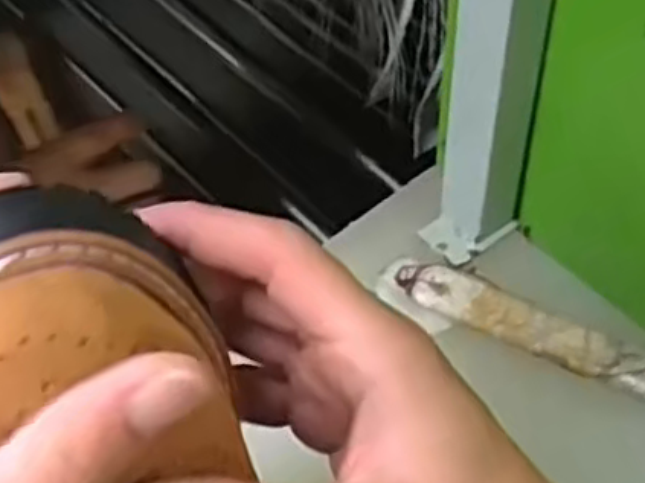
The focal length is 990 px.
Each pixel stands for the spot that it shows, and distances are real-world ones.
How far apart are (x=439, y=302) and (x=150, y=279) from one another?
0.29m

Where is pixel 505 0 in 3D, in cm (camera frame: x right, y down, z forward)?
(7.8, -10.3, 42.1)

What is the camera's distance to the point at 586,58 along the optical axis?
1.477 feet

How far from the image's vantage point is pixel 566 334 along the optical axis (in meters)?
0.51

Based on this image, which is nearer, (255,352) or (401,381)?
(401,381)

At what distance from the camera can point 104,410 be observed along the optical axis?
219 mm

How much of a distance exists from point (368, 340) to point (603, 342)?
0.869 feet

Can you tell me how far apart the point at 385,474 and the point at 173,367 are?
0.266 feet

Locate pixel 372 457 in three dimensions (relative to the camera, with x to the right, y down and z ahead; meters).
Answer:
(0.014, 0.060, 0.276)

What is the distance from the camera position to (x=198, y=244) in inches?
11.13

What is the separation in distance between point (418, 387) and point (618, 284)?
0.974ft

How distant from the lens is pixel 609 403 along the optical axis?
19.18 inches

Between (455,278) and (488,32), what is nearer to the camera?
(488,32)

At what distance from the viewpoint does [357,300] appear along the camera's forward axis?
0.925ft

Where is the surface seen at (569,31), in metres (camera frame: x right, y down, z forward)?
(0.112, -0.095, 0.447)

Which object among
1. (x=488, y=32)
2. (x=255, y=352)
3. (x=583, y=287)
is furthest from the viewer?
(x=583, y=287)

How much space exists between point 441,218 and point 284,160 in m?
0.37

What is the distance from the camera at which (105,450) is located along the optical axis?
0.723ft

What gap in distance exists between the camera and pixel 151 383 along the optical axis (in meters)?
0.22

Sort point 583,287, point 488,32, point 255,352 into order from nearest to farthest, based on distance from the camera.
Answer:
point 255,352
point 488,32
point 583,287

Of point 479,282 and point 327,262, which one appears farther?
point 479,282

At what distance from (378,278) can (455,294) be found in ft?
0.15

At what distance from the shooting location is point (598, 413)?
484 millimetres
